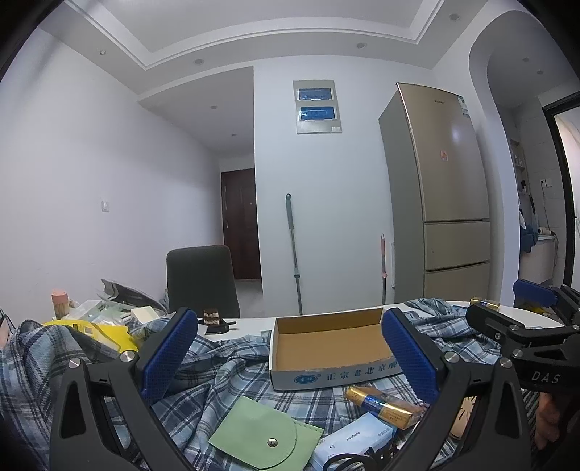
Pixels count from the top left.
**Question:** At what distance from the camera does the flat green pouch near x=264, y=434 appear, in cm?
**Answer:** 15.5 cm

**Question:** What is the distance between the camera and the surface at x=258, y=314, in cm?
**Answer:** 257.8 cm

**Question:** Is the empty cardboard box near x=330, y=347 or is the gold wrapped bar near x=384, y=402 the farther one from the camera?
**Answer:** The empty cardboard box

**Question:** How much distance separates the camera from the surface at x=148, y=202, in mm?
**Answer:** 1974 mm

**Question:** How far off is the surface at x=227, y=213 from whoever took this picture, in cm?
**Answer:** 419.2 cm

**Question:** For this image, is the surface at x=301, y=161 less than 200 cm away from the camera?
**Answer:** Yes

